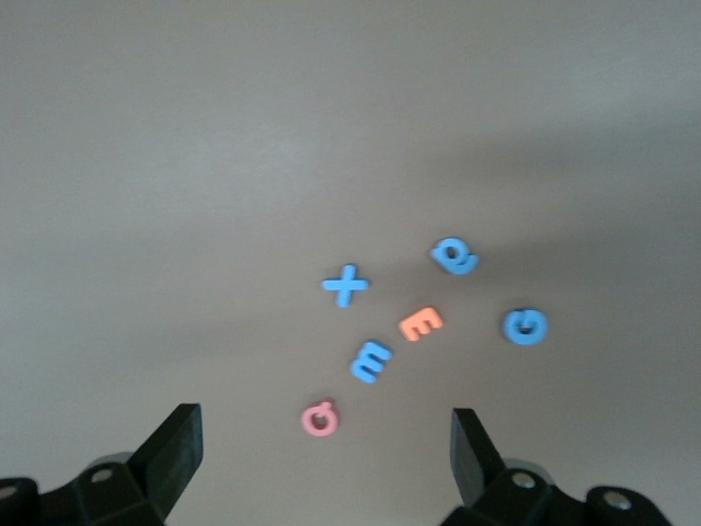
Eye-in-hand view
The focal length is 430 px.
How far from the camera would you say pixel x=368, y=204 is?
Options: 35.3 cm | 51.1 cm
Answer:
35.3 cm
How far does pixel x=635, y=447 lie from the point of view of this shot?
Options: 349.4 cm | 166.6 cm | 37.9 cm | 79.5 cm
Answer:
37.9 cm
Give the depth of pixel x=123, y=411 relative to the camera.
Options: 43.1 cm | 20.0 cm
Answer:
43.1 cm
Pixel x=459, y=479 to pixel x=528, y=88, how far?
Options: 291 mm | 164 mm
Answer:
291 mm
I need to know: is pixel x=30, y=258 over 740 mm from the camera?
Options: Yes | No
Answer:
No
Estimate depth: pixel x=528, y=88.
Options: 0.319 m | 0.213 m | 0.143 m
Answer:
0.319 m
